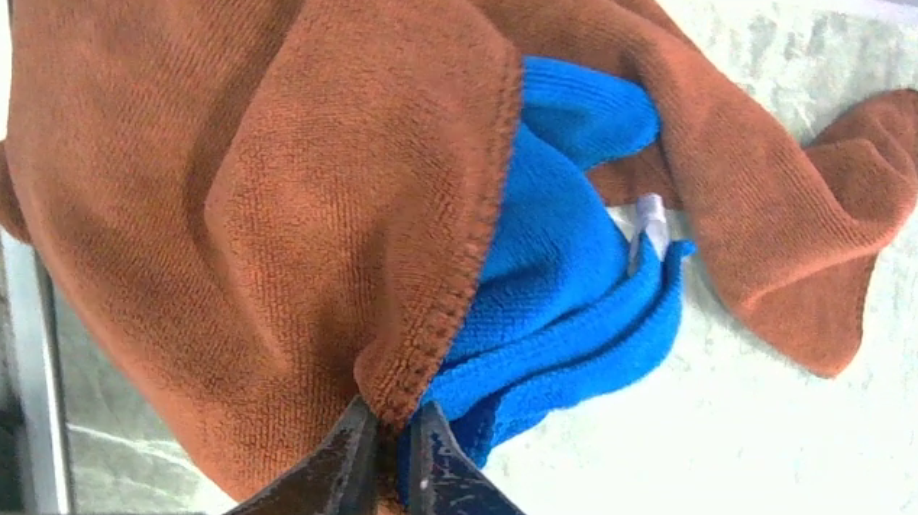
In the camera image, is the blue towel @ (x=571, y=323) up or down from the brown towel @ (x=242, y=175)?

down

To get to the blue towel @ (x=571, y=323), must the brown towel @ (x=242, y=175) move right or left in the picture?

right

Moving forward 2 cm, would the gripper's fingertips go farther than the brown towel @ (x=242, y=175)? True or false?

false

